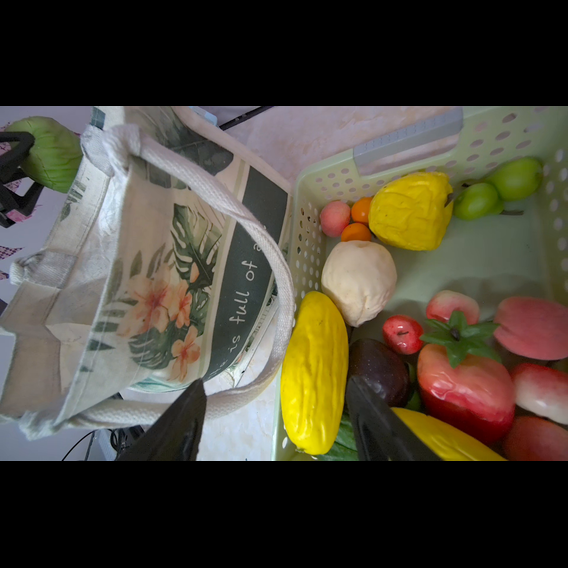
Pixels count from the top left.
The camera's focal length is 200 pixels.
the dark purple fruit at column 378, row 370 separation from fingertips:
114 millimeters
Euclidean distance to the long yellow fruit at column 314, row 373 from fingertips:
72 millimeters
